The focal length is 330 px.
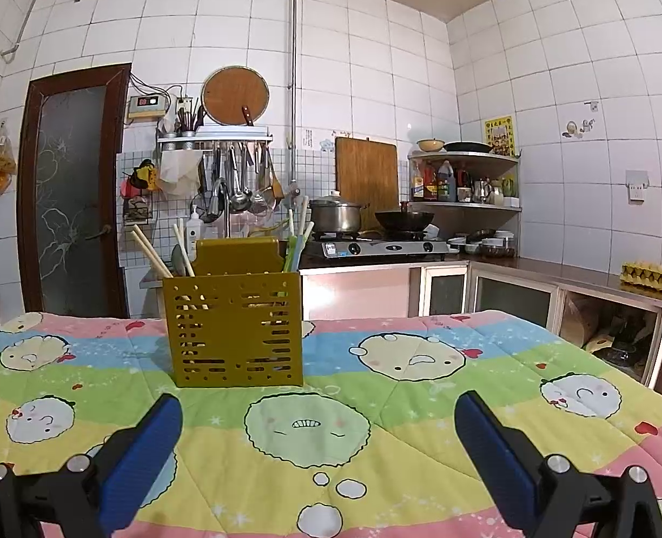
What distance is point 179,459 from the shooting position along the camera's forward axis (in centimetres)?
21.4

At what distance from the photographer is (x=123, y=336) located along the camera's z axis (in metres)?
0.47

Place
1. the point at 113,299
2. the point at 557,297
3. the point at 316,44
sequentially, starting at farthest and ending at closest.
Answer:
1. the point at 316,44
2. the point at 113,299
3. the point at 557,297

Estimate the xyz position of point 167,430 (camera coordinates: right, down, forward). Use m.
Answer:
(-0.053, 0.052, 0.090)

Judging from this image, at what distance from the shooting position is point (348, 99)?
6.226ft

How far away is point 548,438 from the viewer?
215mm

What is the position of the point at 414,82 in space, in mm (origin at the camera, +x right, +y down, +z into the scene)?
(610, -1357, 2092)

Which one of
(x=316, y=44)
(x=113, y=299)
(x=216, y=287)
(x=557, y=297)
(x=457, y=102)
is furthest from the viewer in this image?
(x=457, y=102)

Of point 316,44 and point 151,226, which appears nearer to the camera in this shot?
point 151,226

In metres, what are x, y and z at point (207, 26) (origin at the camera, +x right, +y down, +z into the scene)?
(-0.689, -1.439, 1.472)

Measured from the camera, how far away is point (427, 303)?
1.57 metres

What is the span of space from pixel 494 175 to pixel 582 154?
0.66m

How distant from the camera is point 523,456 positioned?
64 millimetres

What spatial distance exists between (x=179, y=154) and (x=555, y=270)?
1.92 meters

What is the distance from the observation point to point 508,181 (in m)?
1.91

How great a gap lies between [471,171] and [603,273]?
42.56 inches

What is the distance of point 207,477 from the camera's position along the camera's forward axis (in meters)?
0.20

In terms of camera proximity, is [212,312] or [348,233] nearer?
[212,312]

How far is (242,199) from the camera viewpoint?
1608 millimetres

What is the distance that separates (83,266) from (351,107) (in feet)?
5.91

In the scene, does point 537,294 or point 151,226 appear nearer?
point 537,294

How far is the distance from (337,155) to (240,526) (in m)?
1.93

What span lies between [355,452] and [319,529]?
8.7 cm
